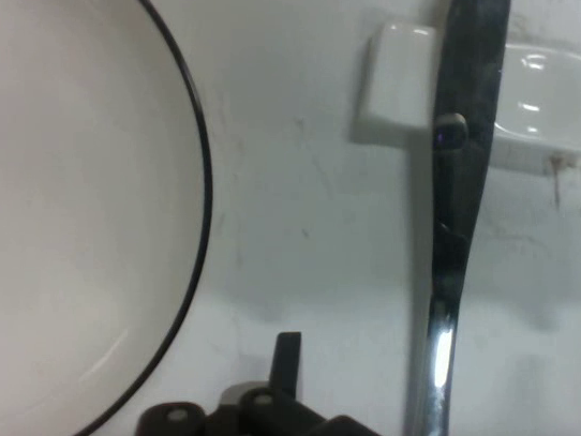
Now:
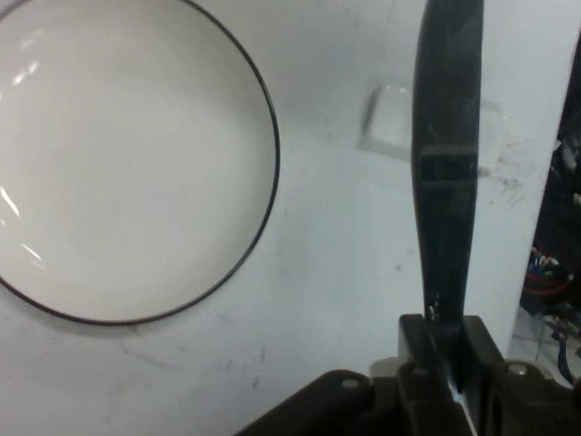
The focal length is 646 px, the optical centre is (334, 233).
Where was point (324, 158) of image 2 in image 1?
[293, 159]
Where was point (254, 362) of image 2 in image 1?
out of view
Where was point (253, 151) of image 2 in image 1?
[172, 157]
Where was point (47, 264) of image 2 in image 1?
out of view
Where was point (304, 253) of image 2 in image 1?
[274, 321]
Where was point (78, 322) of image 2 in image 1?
out of view
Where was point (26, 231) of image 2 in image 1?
out of view
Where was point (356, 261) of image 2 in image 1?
[362, 328]
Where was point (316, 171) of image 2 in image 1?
[283, 183]
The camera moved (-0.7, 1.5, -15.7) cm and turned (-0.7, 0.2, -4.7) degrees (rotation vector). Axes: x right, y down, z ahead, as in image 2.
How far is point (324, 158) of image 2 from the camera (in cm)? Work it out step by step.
Same point in image 1: (293, 159)
Lens distortion: small
Without the rotation = (293, 159) rotated by (0.7, -0.2, 4.7) degrees = (297, 148)
Disparity in x = 297 - 324 = -27 px
Pixels from centre = 297 - 334 = -37 px
Depth = (focal length * move right - pixels from centre * move ahead) / disparity = (646 * (-0.7) - (-37) * (-15.7)) / (-27) = (-452.2 - 580.9) / (-27) = -1033.1 / (-27) = 38.3 cm
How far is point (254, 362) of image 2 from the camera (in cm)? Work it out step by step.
Same point in image 1: out of view, so can't triangulate
Depth by eye ~ 39.8 cm
